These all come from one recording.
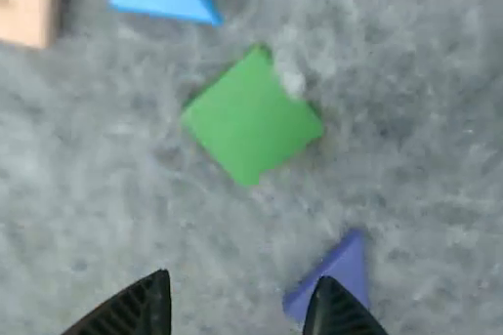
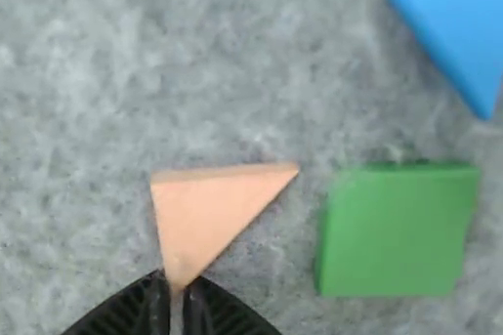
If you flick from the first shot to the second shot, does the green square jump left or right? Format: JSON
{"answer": "right"}
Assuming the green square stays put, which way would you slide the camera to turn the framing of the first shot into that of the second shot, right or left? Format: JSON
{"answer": "left"}
